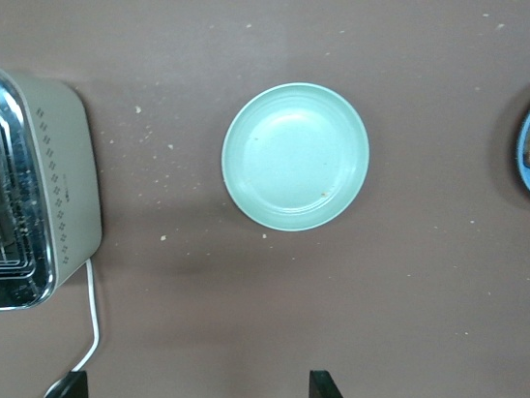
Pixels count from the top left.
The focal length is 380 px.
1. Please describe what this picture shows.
The picture shows a brown surface scattered with crumbs, with a pale turquoise plate near the centre, part of a white toaster on the left and a blue-rimmed object cut off at the right edge.
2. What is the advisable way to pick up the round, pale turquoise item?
It should be grasped by its rim and kept level so that any crumbs do not spill.
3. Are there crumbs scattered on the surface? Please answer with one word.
Yes
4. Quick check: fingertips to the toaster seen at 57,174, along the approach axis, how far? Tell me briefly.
Roughly 245 millimetres ahead of the tips.
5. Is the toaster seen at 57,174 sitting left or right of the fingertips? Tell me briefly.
The toaster seen at 57,174? left.
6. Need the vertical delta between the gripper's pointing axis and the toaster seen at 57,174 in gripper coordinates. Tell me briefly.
Around 107 millimetres up, I think.
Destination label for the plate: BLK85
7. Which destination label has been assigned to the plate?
BLK85
